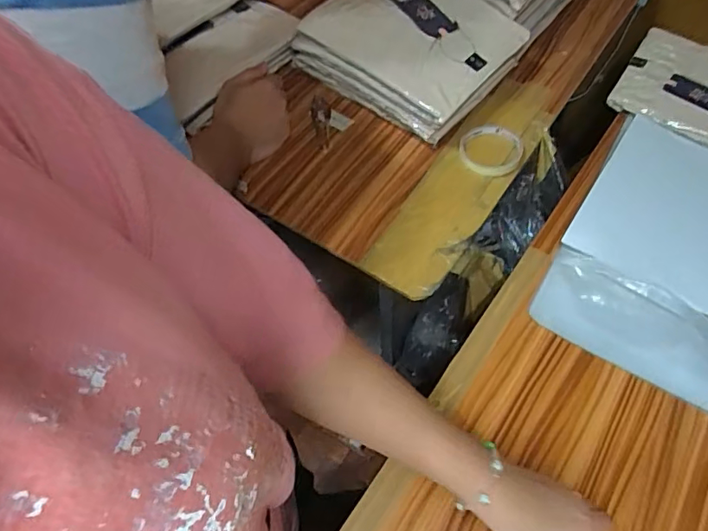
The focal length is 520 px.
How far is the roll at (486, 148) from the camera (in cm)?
70.4
